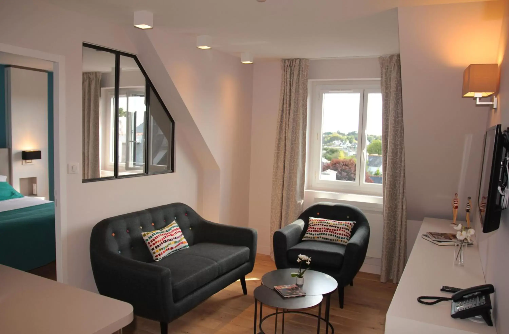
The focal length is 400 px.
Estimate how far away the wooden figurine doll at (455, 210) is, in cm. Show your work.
Edges: (456, 192), (453, 224)
Real span across the view ~ 29.9 cm
Span in the image = sqrt((456 - 453)**2 + (224 - 192)**2) = 32 px
Depth = focal length * real span / span in the image = 400 * 29.9 / 32 = 373.8 cm
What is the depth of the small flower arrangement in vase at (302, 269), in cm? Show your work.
Edges: (307, 255), (296, 285)
Real span across the view ~ 24.4 cm
Span in the image = sqrt((307 - 296)**2 + (285 - 255)**2) = 32 px
Depth = focal length * real span / span in the image = 400 * 24.4 / 32 = 305.0 cm
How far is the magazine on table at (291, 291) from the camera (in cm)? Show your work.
Edges: (273, 287), (305, 295)
Real span across the view ~ 24.4 cm
Span in the image = sqrt((305 - 273)**2 + (295 - 287)**2) = 33 px
Depth = focal length * real span / span in the image = 400 * 24.4 / 33 = 295.8 cm
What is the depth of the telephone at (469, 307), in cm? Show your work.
Edges: (451, 305), (491, 305)
Real span across the view ~ 18.7 cm
Span in the image = 491 - 451 = 40 px
Depth = focal length * real span / span in the image = 400 * 18.7 / 40 = 187.0 cm
